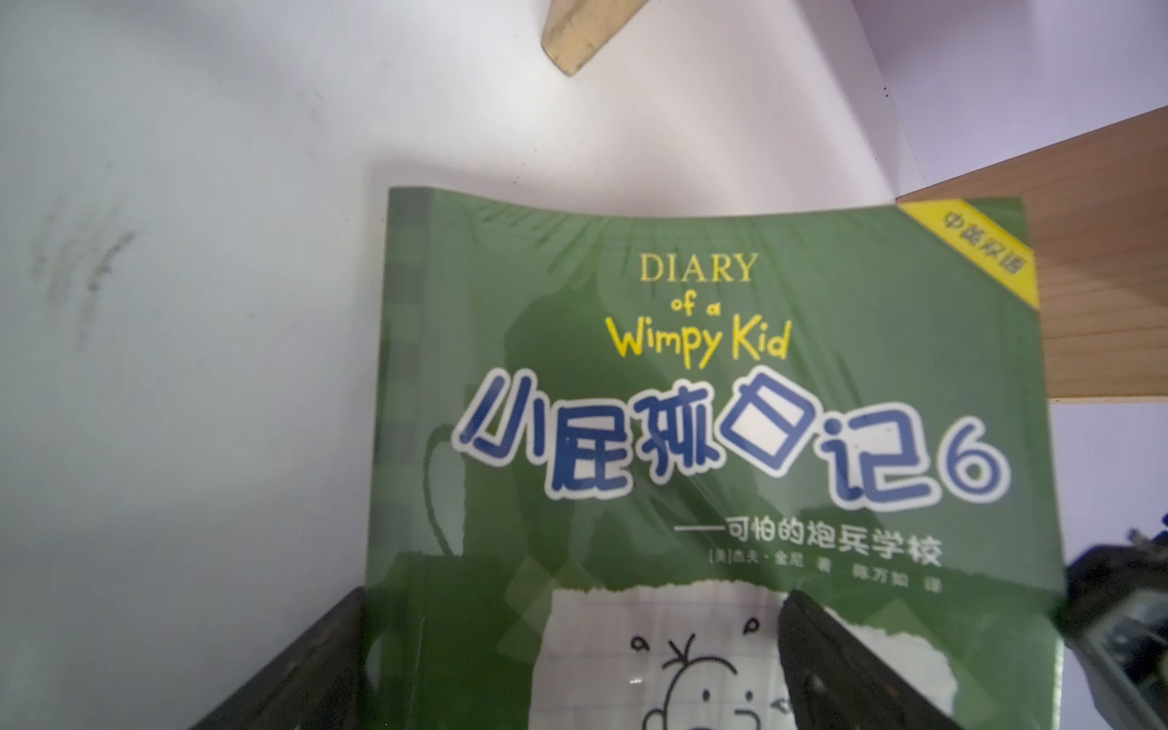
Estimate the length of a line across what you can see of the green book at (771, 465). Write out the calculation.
Real size: about 15.2 cm
Opposite edges: (375, 458), (1052, 471)
Size in pixels = sqrt((1052 - 375)^2 + (471 - 458)^2) = 677 px
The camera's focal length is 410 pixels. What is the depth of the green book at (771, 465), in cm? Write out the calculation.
Depth = focal length * real size / size in pixels = 410 * 15.2 / 677 = 9.2 cm
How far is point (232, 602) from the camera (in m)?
0.08
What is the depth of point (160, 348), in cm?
7.7
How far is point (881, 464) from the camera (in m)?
0.10
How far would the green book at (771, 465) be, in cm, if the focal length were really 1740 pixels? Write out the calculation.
Depth = focal length * real size / size in pixels = 1740 * 15.2 / 677 = 39.1 cm
